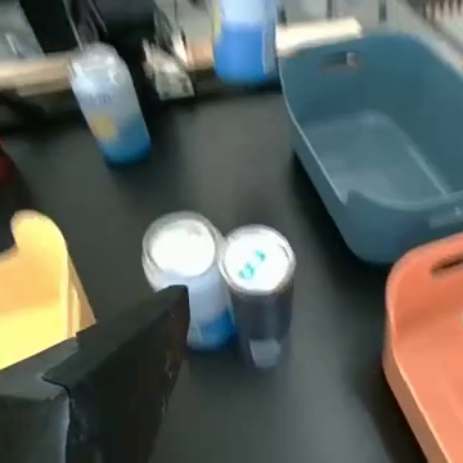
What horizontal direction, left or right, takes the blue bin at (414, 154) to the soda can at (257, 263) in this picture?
left
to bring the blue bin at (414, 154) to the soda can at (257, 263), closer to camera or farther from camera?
closer
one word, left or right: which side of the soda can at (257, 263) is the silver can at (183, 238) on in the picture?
left
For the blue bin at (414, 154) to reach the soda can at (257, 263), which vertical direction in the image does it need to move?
down
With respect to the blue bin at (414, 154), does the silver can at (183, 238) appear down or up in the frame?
down
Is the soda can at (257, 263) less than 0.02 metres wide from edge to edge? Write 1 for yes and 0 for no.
0
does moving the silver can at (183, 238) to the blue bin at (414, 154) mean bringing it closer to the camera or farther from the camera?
farther
